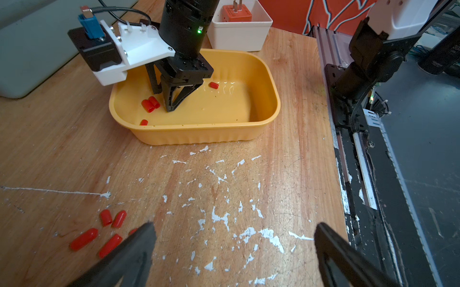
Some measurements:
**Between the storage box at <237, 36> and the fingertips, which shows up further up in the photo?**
the storage box at <237, 36>

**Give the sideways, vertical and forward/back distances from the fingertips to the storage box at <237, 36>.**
12 millimetres to the right, 119 millimetres up and 383 millimetres forward

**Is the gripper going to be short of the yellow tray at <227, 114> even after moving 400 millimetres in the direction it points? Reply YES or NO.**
NO

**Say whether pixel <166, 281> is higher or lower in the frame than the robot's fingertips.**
lower

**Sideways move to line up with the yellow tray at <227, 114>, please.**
9 millimetres to the left

